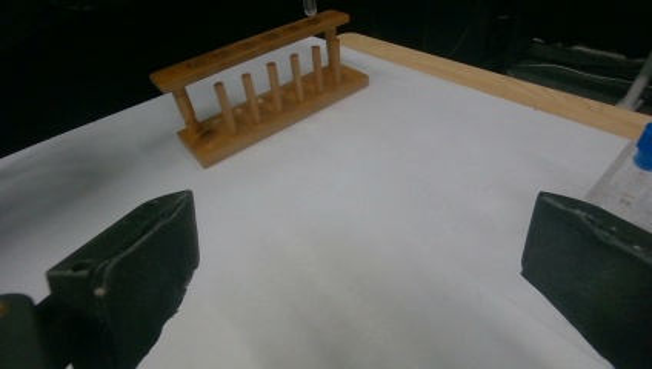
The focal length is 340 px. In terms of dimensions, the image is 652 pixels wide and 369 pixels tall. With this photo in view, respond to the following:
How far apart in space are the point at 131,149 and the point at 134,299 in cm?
38.3

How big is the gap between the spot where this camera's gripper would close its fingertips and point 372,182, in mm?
202

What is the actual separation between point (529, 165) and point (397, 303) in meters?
0.19

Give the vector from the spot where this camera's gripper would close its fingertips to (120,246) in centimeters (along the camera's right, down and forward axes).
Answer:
(-4.7, 0.5, -5.1)

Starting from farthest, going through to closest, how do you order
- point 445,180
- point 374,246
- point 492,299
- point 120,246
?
point 445,180, point 374,246, point 492,299, point 120,246

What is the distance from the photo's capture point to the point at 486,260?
0.787 feet

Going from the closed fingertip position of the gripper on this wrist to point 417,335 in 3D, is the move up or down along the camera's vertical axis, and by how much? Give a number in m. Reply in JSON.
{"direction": "down", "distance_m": 0.088}

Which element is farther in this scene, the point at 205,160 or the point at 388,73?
the point at 388,73

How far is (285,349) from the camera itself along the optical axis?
0.681ft

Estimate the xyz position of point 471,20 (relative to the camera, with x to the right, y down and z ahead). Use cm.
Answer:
(59.9, -66.9, 136.3)

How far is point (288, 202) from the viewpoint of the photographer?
30.3 cm

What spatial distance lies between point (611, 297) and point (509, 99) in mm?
427

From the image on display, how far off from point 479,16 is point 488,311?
1.46 metres

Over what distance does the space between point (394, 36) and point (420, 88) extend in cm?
123.0

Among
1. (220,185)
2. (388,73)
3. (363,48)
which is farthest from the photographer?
(363,48)

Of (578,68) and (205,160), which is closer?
(205,160)

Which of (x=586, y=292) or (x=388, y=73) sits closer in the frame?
(x=586, y=292)

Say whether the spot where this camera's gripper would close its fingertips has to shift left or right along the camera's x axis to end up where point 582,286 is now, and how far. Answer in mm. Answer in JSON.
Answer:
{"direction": "right", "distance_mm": 46}

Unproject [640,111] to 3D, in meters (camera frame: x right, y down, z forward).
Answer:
(1.283, -0.295, 1.355)

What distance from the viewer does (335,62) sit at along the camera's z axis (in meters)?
0.42

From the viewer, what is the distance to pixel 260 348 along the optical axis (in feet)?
0.69

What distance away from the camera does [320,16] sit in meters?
0.40

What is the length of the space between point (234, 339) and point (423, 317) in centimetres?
12.3

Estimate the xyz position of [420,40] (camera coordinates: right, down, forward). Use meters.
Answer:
(0.423, -0.636, 1.480)

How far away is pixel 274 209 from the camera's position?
0.30 m

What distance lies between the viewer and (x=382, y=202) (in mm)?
292

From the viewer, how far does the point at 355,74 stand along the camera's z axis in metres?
0.44
